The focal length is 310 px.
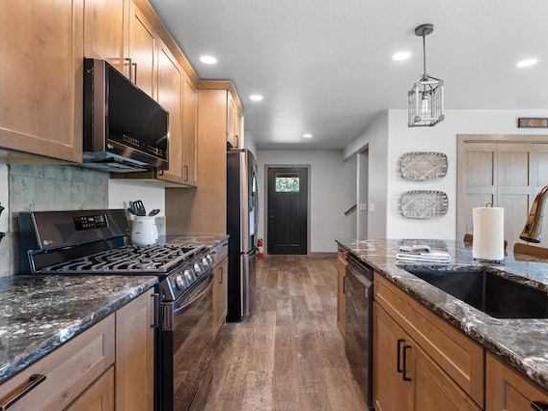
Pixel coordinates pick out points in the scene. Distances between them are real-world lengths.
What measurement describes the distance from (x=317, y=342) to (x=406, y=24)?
248 centimetres

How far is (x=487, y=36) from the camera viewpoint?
2129mm

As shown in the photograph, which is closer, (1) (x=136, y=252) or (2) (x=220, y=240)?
(1) (x=136, y=252)

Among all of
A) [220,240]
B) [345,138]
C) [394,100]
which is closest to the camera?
[220,240]

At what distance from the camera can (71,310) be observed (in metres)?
0.89

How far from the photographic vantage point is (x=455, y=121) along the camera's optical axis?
151 inches

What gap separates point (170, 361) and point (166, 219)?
1857 mm

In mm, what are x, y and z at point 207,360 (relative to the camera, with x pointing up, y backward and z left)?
(-950, -1890, 403)

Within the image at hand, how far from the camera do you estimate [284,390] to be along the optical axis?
1.93 metres

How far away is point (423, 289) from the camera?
1.08 m

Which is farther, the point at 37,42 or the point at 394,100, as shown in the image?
the point at 394,100

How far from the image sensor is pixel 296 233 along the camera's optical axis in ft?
22.7

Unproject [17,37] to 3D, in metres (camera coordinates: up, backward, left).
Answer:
(0.52, -0.97, 0.79)

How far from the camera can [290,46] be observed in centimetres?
231

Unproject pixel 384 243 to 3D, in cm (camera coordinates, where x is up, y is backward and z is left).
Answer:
(-30, -240, -88)

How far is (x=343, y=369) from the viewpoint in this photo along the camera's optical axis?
216 cm

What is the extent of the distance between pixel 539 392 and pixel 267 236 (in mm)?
6382

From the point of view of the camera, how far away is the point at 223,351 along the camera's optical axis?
2.43 m

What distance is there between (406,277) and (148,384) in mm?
1138

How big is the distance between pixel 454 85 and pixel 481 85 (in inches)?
10.5

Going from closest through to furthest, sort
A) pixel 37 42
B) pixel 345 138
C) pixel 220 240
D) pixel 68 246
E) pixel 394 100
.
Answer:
1. pixel 37 42
2. pixel 68 246
3. pixel 220 240
4. pixel 394 100
5. pixel 345 138

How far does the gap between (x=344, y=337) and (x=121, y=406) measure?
5.67ft
